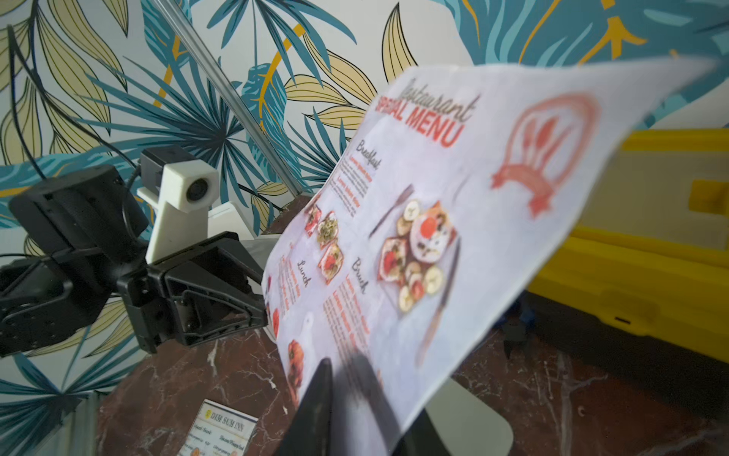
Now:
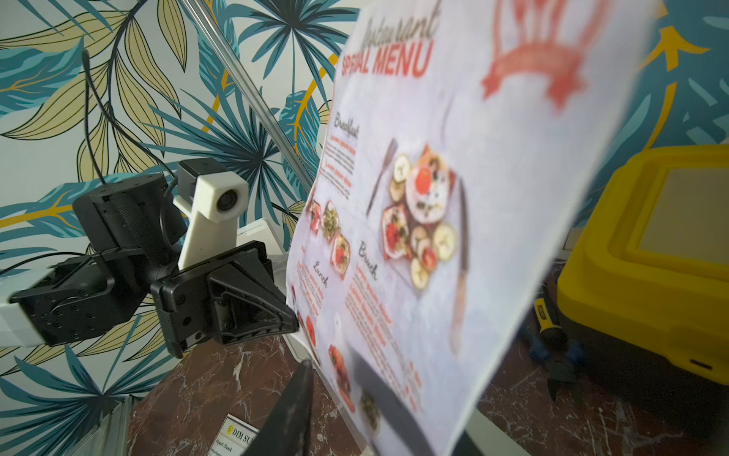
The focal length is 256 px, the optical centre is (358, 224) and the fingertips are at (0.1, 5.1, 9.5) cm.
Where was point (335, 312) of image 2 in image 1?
[309, 311]
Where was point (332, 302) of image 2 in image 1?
[308, 302]
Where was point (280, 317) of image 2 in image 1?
[249, 311]
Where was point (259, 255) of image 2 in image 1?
[232, 245]
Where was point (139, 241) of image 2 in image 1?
[94, 240]
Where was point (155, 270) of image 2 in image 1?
[119, 268]
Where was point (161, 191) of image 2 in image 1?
[114, 184]
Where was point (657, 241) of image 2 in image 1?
[597, 218]
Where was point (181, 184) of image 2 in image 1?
[145, 174]
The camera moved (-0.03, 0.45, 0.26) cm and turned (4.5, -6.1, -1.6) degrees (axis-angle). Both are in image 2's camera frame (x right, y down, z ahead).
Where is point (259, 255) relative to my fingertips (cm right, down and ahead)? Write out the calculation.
Same point in image 1: (232, 245)
Lens distortion: small
With the camera's turn undone = (232, 245) rotated by (-4.5, 6.1, 1.6) degrees = (263, 261)
Disparity in y = 261 − 255 = 6 px, too small to triangulate
Depth by eye ≈ 26.2 cm
Right of the camera ≈ -10.1 cm
Down from the camera ≈ 2.9 cm
From the fingertips = (right, down, depth) − fingertips = (-10.1, 2.9, 26.2) − (0.1, 5.1, 9.5) = (-10.2, -2.2, 16.7) cm
Between the fingers? no
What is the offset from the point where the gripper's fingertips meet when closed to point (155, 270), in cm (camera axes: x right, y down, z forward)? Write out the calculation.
Same point in image 1: (119, 268)
Lens distortion: small
With the camera's turn undone = (119, 268) rotated by (-4.5, 6.1, 1.6) degrees = (161, 278)
Disparity in y = 278 − 270 = 8 px, too small to triangulate
Depth by eye ≈ 25.2 cm
Right of the camera ≈ -19.9 cm
Down from the camera ≈ 4.2 cm
From the fingertips = (right, down, depth) − fingertips = (-19.9, 4.2, 25.2) − (0.1, 5.1, 9.5) = (-20.0, -0.9, 15.7) cm
Between the fingers? no
